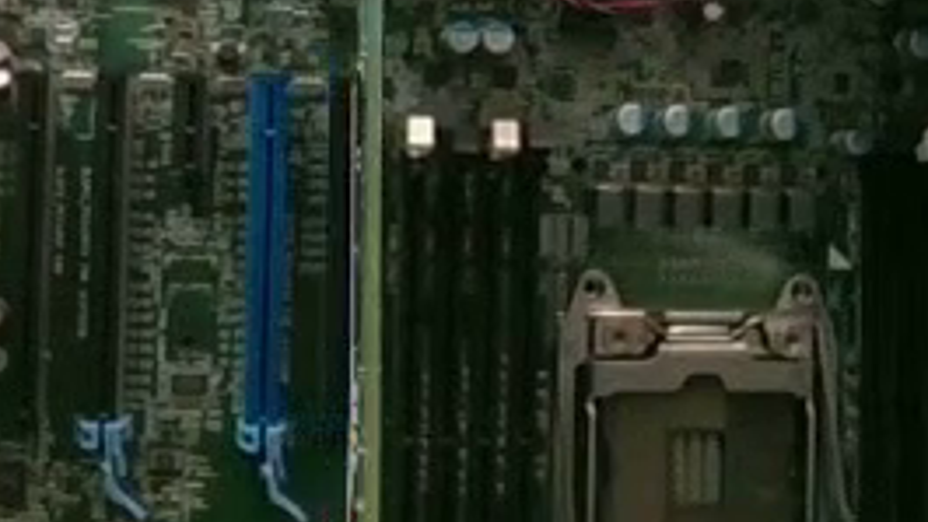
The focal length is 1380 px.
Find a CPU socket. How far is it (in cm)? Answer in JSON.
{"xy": [702, 471], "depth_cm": 36.4}
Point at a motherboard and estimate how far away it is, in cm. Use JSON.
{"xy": [663, 201], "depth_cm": 36.1}
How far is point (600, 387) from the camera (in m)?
0.36
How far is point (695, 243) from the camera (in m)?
0.37
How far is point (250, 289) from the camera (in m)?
0.36
